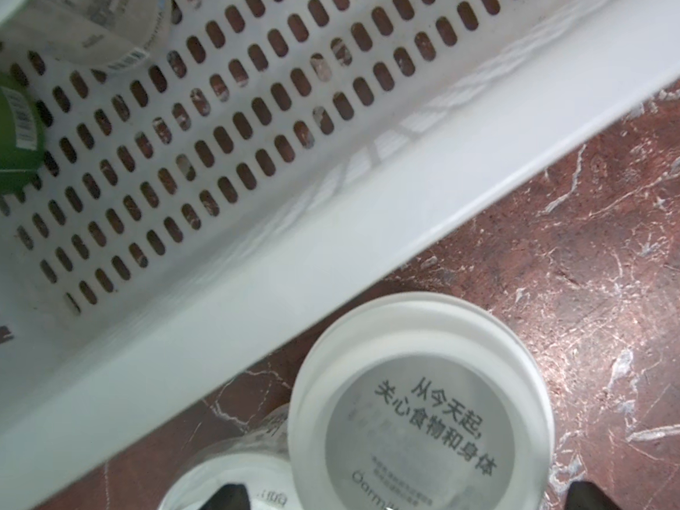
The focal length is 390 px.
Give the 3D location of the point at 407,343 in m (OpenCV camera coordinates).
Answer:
(0.017, 0.020, 0.092)

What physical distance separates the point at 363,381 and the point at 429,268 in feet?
0.25

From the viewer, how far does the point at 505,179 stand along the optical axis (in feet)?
0.19

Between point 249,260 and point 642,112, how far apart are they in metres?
0.16

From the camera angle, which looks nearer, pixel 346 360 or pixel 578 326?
pixel 346 360

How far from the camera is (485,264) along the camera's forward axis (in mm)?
160

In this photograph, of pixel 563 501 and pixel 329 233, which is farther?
pixel 563 501

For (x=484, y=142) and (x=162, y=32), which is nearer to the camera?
(x=484, y=142)

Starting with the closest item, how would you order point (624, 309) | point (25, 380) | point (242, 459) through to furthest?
point (242, 459) < point (624, 309) < point (25, 380)

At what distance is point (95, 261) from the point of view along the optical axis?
188 mm

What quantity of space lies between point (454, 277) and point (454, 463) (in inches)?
3.07

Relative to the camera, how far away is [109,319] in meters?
0.19

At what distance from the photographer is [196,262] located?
17.7 centimetres

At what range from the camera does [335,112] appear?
0.531 ft

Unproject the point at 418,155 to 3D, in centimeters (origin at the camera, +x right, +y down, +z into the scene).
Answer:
(1.3, -1.5, 6.2)

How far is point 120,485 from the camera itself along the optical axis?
205 mm

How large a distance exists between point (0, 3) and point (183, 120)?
0.239ft

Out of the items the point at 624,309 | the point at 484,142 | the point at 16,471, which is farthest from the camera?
the point at 624,309

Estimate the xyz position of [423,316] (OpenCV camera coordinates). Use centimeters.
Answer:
(2.1, 1.4, 9.5)

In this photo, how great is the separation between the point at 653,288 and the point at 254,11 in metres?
0.19

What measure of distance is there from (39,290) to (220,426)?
0.311 feet

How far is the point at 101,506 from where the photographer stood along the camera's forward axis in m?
0.21

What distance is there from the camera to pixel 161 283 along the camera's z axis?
18.2 centimetres
